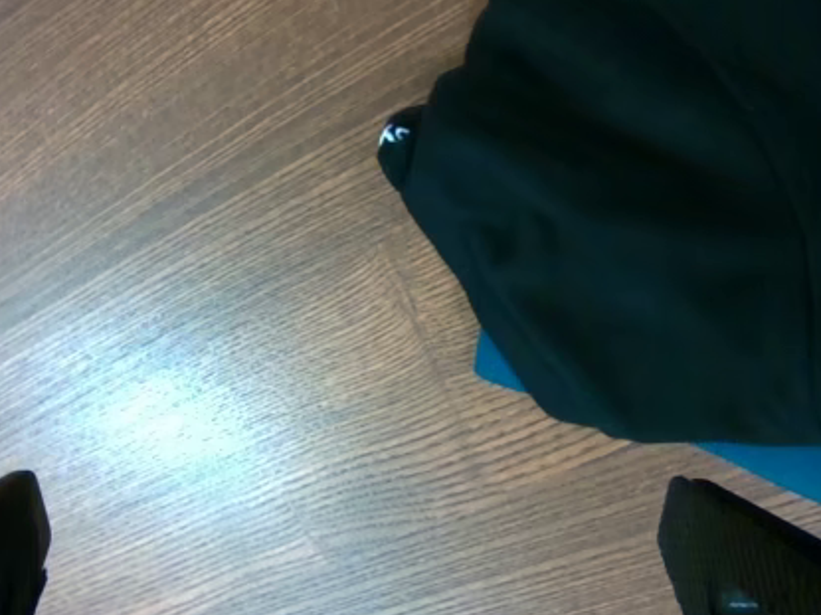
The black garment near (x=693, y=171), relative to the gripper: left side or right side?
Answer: right
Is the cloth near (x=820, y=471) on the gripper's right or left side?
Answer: right
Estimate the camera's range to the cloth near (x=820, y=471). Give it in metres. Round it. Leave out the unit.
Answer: 0.19
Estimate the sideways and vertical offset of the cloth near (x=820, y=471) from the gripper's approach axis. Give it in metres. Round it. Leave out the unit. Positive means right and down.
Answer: [0.14, 0.07]
